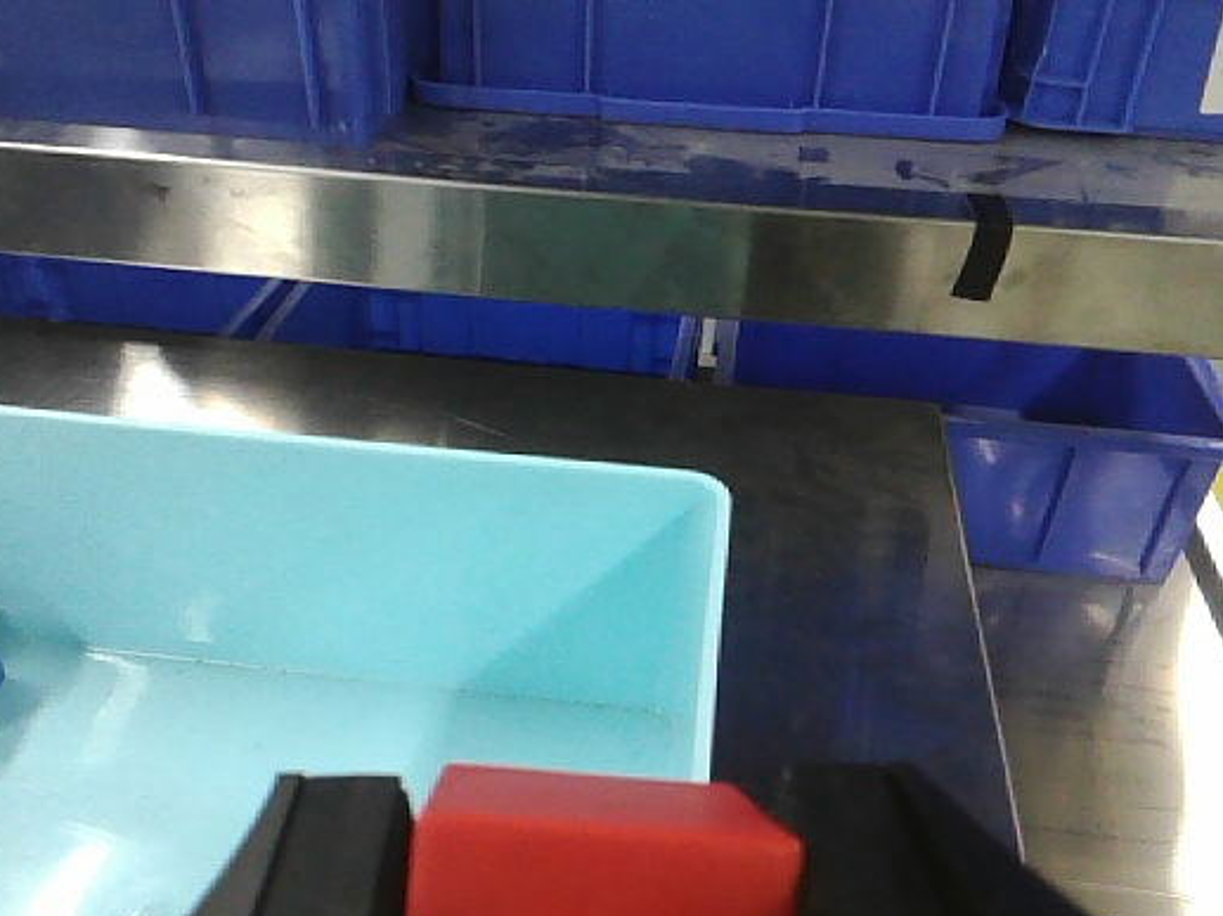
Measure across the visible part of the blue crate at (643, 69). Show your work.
True size ≈ 33.0 cm
Endpoints: (441, 69), (999, 69)
Size in the image = 999 - 441 = 558 px
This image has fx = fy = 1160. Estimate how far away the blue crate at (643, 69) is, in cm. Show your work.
Depth = focal length * true size / size in the image = 1160 * 33.0 / 558 = 68.6 cm
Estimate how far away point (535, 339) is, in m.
1.243
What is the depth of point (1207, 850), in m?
0.901
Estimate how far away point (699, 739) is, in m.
0.286
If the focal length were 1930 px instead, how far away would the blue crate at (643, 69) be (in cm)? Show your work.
Depth = focal length * true size / size in the image = 1930 * 33.0 / 558 = 114.1 cm
